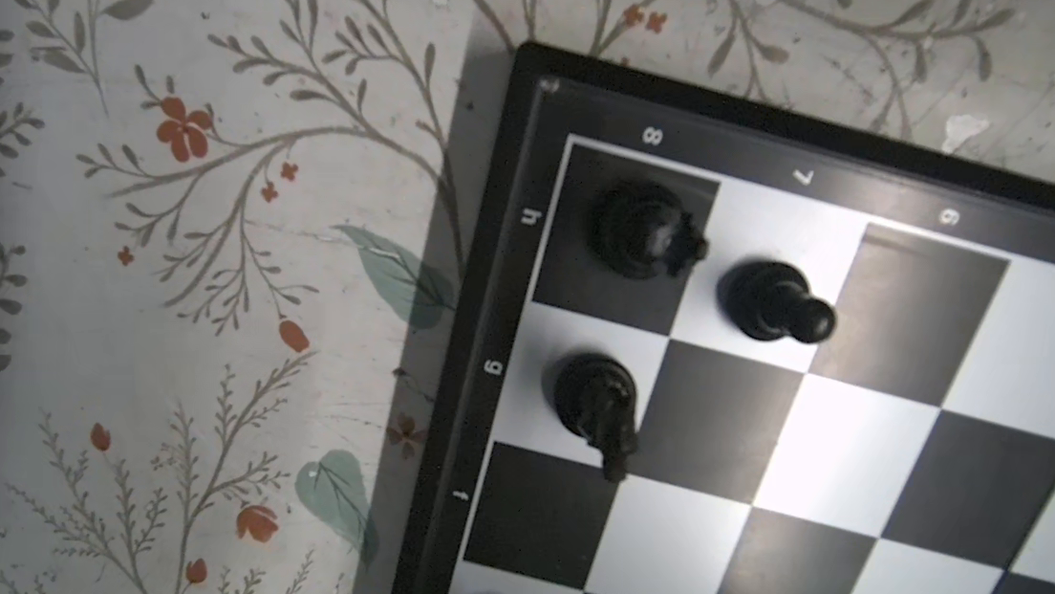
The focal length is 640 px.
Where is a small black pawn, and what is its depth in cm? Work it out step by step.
Location: (767, 301)
Opposite edges: (776, 338), (781, 263)
Apparent size = sqrt((781 - 776)^2 + (338 - 263)^2) = 75 px
True size ≈ 1.5 cm
Depth = focal length * true size / apparent size = 640 * 1.5 / 75 = 12.8 cm
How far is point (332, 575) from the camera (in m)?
0.184
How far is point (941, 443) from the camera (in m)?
0.146
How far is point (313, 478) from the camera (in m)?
0.175
